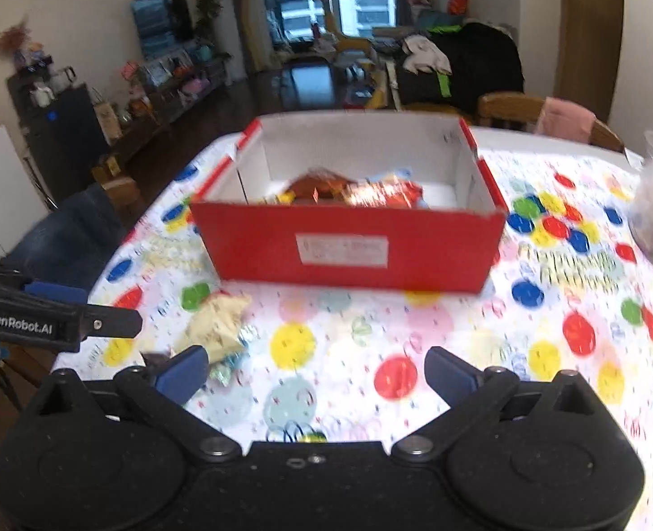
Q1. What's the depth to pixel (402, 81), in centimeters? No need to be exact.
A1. Depth: 168 centimeters.

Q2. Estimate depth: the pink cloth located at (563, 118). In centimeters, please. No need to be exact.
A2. 67 centimeters or so.

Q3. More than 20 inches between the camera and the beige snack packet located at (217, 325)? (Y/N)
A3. N

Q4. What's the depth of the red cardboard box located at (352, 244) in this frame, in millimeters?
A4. Roughly 289 millimeters.

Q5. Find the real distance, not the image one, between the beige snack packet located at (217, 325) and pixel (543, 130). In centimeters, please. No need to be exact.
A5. 94 centimeters or so.

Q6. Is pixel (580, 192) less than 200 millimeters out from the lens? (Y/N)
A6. N

